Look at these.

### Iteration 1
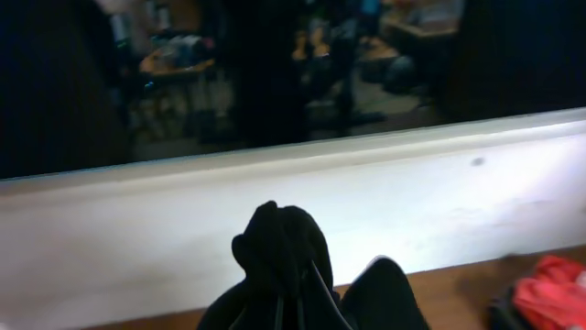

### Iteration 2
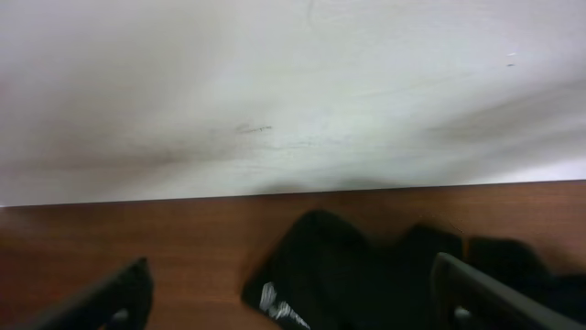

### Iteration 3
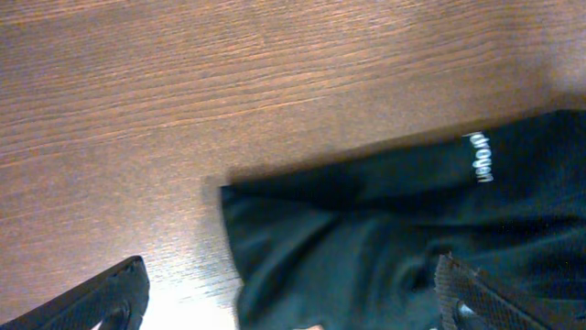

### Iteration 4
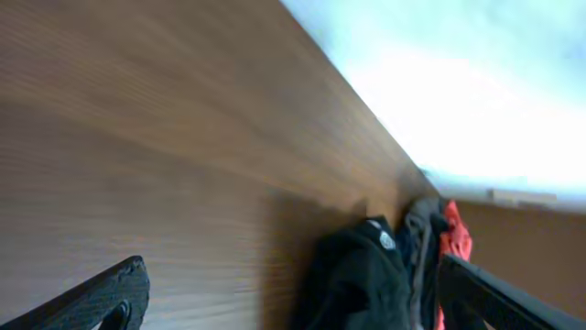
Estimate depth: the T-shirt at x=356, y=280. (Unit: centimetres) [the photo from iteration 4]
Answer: Around 28.3 centimeters.
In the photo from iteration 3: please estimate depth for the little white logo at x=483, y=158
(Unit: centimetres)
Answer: It's roughly 26.3 centimeters from the lens.
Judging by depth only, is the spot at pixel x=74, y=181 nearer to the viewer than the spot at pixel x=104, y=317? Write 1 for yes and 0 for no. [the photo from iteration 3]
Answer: 0
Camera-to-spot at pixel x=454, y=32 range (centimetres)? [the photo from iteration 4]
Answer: Estimated at 24.6 centimeters.
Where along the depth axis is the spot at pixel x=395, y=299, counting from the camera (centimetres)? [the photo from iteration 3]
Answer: Looks like 25.4 centimeters.
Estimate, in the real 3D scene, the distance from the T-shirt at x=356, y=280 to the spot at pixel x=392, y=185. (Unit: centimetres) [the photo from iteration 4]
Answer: About 26.5 centimeters, straight-line.
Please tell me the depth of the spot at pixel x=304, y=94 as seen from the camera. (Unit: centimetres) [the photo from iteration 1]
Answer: The depth is 52.1 centimeters.
